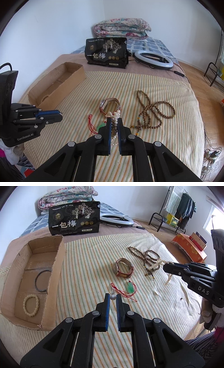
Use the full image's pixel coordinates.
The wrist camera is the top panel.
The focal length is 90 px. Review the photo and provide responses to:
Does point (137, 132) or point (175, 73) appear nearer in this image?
point (137, 132)

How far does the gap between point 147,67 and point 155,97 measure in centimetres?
21.1

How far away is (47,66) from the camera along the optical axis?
535mm

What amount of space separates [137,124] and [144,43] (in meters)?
0.938

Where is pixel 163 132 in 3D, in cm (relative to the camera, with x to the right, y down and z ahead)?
(13.6, 9.5, 18.9)

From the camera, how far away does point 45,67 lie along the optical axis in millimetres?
518

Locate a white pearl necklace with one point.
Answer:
[114, 117]

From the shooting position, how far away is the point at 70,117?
23.9 centimetres

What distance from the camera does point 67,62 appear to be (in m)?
0.373

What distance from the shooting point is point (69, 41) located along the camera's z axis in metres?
0.659

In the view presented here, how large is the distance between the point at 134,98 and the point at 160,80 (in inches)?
6.26

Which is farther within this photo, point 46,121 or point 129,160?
point 129,160

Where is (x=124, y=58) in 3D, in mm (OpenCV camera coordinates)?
(54, -177, 361)

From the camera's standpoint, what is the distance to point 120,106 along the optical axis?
25.6 cm

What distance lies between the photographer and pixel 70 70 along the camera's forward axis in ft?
1.308

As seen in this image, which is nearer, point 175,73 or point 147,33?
point 175,73

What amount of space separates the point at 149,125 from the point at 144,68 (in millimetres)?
301

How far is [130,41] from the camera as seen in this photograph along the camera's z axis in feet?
2.781
